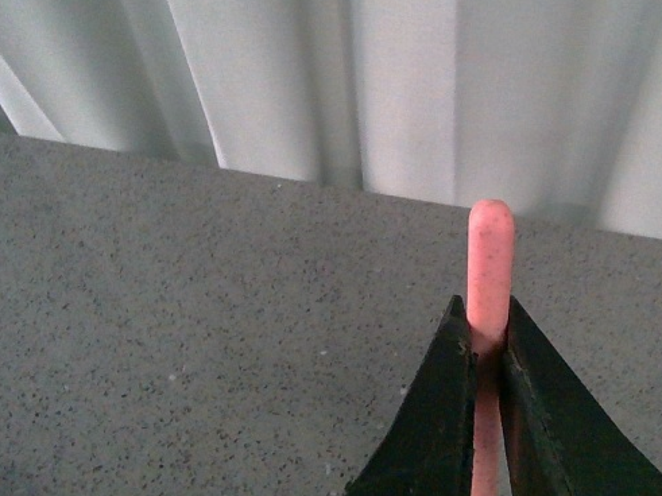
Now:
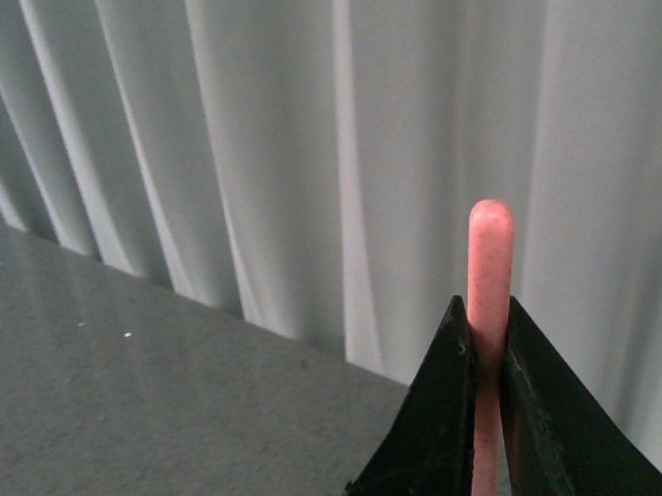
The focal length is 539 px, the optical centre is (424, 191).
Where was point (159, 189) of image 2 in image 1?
out of view
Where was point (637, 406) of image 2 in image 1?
[355, 114]
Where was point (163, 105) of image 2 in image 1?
out of view
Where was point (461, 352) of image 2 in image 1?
on the gripper
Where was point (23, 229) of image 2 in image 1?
out of view
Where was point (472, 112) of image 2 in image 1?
out of view
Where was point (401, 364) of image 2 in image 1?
[77, 121]
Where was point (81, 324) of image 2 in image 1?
out of view
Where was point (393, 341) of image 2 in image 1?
[49, 90]
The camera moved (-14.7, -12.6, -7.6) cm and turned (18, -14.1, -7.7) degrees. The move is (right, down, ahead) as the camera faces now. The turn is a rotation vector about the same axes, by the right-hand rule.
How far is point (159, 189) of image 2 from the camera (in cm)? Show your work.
In image 1: out of view, so can't triangulate
Depth by eye ~ 62.9 cm
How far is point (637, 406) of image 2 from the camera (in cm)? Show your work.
In image 1: (355, 114)
Lens distortion: small
With the camera's turn undone = (355, 114) rotated by (-18, 14.1, 7.7) degrees = (488, 286)
Disparity in x = 488 - 637 = -149 px
Pixels from centre = 488 - 424 = 64 px
Depth = (focal length * move right - pixels from centre * move ahead) / disparity = (539 * (-14.7) - 64 * (-7.6)) / (-149) = (-7923.3 - (-486.4)) / (-149) = -7436.9 / (-149) = 49.9 cm
